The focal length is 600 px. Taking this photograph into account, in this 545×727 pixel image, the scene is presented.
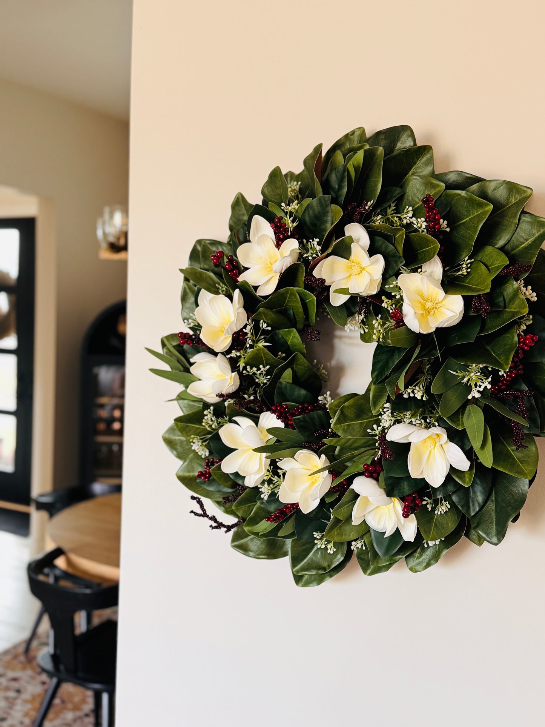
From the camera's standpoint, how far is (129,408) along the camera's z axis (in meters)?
1.06

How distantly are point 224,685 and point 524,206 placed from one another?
0.85 metres

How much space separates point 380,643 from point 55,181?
368 cm

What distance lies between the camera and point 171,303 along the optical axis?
1.02m

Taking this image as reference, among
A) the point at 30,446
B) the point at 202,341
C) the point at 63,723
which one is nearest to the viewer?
the point at 202,341

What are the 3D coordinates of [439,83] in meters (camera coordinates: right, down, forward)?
(0.22, -0.37, 0.80)

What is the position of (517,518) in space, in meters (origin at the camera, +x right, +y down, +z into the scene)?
(0.30, 0.19, 0.74)

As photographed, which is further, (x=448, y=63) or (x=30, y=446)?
(x=30, y=446)

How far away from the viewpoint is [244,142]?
0.95m

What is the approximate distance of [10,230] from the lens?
454 cm

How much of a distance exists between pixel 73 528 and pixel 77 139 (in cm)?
269

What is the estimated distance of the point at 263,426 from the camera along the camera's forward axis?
2.78 ft

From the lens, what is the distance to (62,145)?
3.87 metres

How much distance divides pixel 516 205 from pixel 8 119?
3.54m

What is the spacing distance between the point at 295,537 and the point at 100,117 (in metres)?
4.06

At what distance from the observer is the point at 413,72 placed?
819 millimetres

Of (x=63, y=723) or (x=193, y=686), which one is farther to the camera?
(x=63, y=723)

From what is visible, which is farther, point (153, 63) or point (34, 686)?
point (34, 686)

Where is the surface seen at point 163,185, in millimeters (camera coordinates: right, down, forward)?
(-186, -304, 1022)

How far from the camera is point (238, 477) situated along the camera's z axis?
876 millimetres

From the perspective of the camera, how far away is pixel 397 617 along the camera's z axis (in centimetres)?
85

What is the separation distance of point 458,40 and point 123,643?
1.10 m

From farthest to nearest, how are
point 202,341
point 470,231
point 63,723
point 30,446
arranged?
point 30,446
point 63,723
point 202,341
point 470,231
